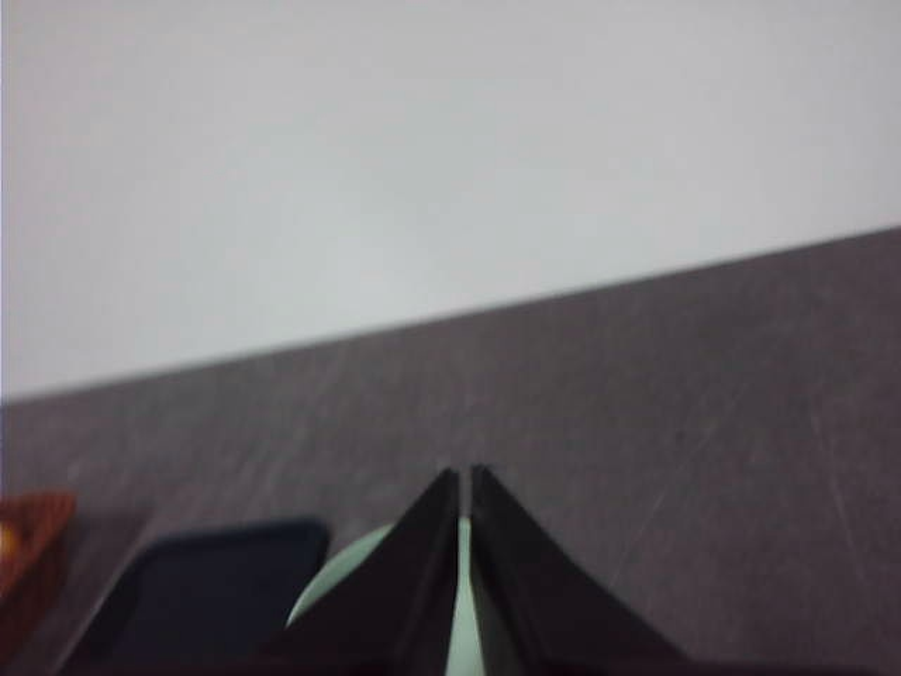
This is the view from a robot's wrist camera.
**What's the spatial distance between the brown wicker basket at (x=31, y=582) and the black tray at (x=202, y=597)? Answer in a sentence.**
The actual distance between the brown wicker basket at (x=31, y=582) and the black tray at (x=202, y=597) is close to 12.8 cm.

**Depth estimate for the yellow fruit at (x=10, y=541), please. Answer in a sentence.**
The estimated depth of the yellow fruit at (x=10, y=541) from the camera is 46.5 cm.

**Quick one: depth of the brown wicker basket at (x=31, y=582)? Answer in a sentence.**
From where the picture was taken, the brown wicker basket at (x=31, y=582) is about 46.2 cm away.

